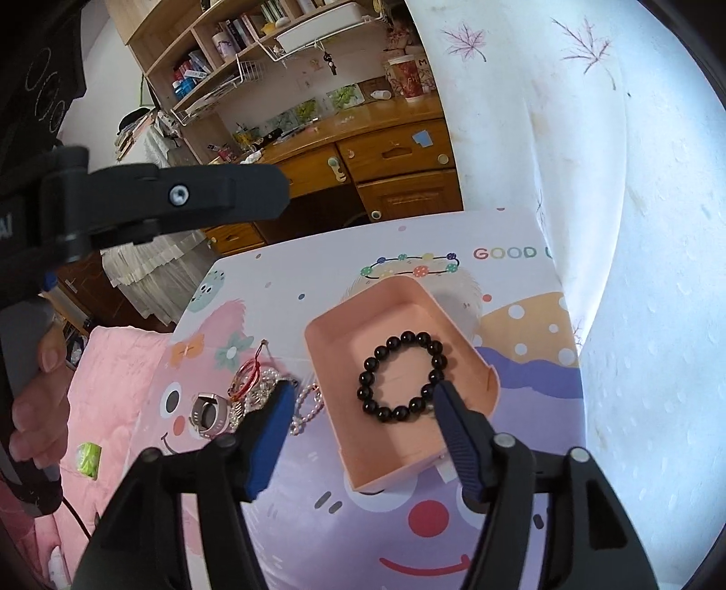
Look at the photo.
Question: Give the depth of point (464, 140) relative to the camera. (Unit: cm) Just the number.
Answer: 35

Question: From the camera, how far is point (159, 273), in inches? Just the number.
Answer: 53

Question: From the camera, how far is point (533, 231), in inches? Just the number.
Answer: 12

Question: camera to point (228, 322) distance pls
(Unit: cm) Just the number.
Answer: 43

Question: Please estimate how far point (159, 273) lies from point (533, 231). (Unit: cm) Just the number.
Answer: 181

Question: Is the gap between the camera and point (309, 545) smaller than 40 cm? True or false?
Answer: True.

